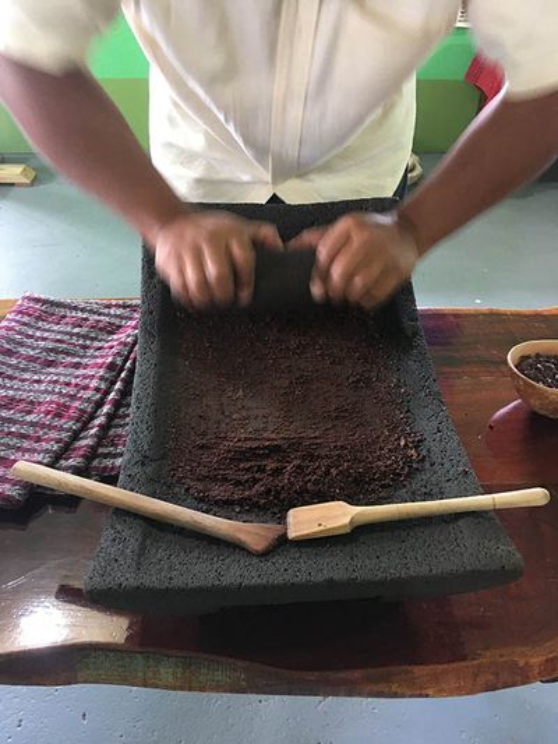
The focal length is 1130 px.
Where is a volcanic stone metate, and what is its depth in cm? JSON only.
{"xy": [307, 426], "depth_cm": 97.7}
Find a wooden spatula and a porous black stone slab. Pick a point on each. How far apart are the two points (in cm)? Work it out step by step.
Wooden spatula: pixel (156, 508), depth ≈ 86.5 cm
Porous black stone slab: pixel (311, 564), depth ≈ 84.3 cm
Gap in the image plane ≈ 12.4 cm
Depth gap = 86.5 - 84.3 = 2.2 cm
Straight-line distance = √(gap in the image plane² + depth gap²) = √(12.4² + 2.2²) = 12.6 cm
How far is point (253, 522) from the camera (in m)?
0.885
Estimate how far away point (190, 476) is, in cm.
93.0
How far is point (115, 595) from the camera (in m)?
0.820
